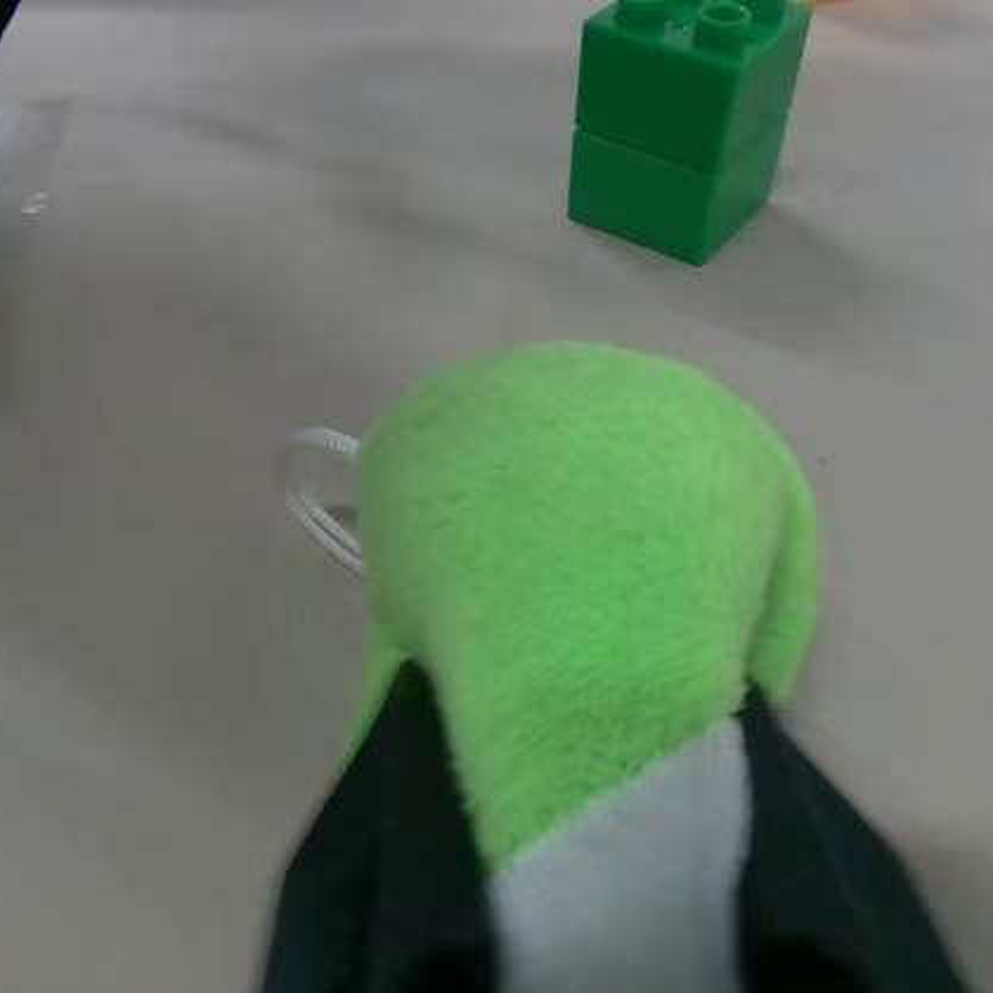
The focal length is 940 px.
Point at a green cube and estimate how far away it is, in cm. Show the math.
Location: (689, 81)
Edge pixels: (580, 86), (793, 86)
Apparent size = 793 - 580 = 213 px
Real size ≈ 3.9 cm
Distance from the camera = focal length * real size / apparent size = 940 * 3.9 / 213 = 17.2 cm
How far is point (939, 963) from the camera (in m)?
0.06
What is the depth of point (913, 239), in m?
0.18
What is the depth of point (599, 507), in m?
0.08
